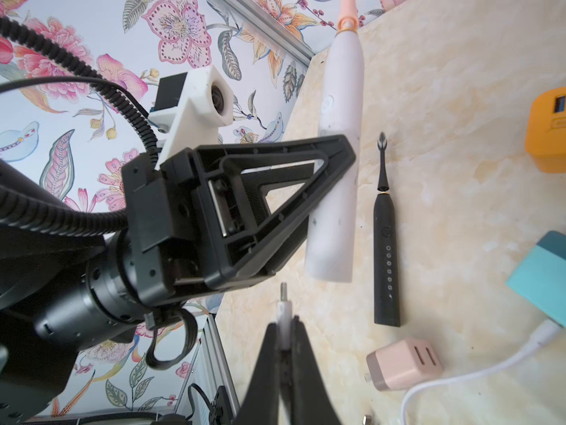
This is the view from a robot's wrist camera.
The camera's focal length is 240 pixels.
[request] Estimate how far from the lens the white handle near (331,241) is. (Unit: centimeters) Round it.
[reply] About 11 cm
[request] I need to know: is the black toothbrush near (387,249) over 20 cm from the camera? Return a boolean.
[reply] True
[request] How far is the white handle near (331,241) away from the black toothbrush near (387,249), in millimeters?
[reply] About 169 mm
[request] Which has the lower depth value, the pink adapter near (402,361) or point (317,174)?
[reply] Point (317,174)
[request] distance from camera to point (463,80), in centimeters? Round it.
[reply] About 25 cm
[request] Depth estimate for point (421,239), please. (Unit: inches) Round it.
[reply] About 10 in
